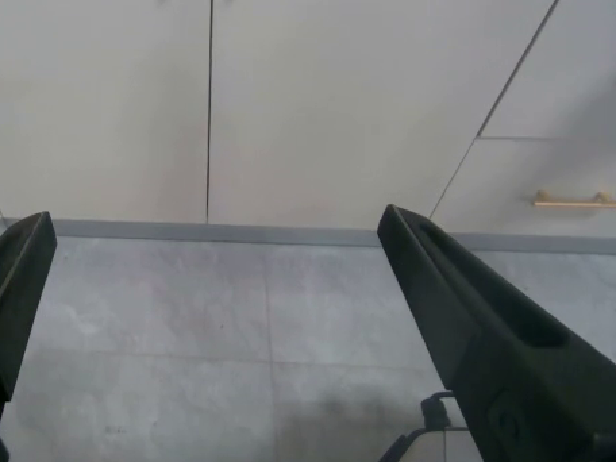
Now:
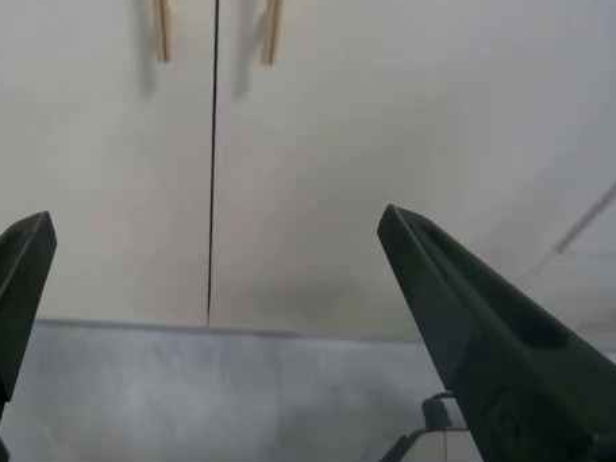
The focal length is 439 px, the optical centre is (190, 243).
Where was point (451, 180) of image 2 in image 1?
[387, 70]
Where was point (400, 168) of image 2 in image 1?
[348, 60]
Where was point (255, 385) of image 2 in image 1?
[247, 279]
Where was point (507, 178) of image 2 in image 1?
[428, 68]
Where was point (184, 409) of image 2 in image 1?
[187, 297]
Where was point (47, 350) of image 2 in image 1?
[71, 256]
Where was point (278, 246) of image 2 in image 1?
[261, 137]
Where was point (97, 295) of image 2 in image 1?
[116, 192]
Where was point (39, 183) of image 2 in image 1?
[77, 79]
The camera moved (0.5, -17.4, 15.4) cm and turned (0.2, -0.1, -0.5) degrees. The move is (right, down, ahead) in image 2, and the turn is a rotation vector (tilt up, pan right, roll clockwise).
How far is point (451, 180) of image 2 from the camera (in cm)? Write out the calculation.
In image 1: (387, 70)
Lens distortion: small
Without the rotation = (387, 70) rotated by (-0.2, 0.1, 0.5) degrees = (389, 73)
Parallax in y = 73 - 180 = -107 px
Pixels from centre = 73 - 243 = -170 px
Depth = (focal length * move down - pixels from centre * move ahead) / parallax = (439 * (-17.4) - (-170) * 15.4) / (-107) = (-7638.6 - (-2618)) / (-107) = -5020.6 / (-107) = 46.9 cm
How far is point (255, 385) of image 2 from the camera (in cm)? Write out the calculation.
In image 1: (247, 279)
Lens distortion: small
Without the rotation = (247, 279) rotated by (-0.2, 0.1, 0.5) degrees = (247, 281)
Parallax in y = 281 - 385 = -104 px
Pixels from centre = 281 - 243 = 38 px
Depth = (focal length * move down - pixels from centre * move ahead) / parallax = (439 * (-17.4) - 38 * 15.4) / (-104) = (-7638.6 - 585.2) / (-104) = -8223.8 / (-104) = 79.1 cm
